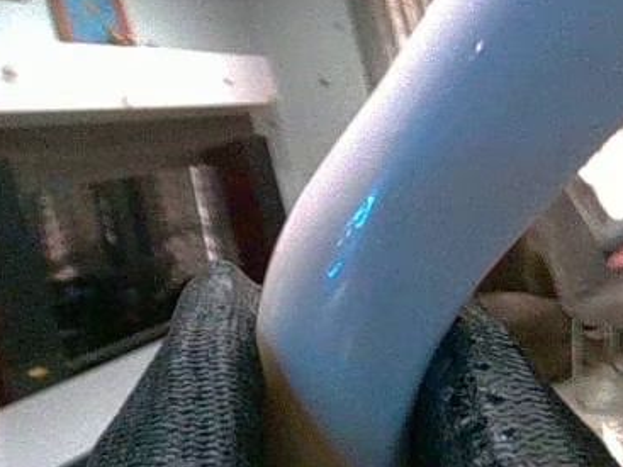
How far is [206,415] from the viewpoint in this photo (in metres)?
0.065

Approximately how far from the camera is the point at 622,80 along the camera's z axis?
0.243 feet

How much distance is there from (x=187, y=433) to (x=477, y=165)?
3.9 cm

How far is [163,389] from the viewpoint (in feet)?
0.226

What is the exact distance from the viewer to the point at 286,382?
7.4 centimetres

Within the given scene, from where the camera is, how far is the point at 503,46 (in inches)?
2.78

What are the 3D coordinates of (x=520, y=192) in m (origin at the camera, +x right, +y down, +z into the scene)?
(0.022, -0.004, 0.074)

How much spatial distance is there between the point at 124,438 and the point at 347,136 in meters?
0.040

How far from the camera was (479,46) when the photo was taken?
0.233ft

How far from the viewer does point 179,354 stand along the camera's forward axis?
7.4 centimetres

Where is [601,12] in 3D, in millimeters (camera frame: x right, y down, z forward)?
(29, -22, 71)

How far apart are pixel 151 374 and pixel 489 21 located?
0.051 m

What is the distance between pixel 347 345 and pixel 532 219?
0.083ft

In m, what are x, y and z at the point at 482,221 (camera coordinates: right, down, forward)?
(0.018, -0.001, 0.073)

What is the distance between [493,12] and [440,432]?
0.139 feet

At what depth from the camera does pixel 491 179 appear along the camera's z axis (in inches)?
2.83

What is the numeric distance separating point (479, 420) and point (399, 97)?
3.4cm

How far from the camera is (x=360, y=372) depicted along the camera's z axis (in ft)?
0.234
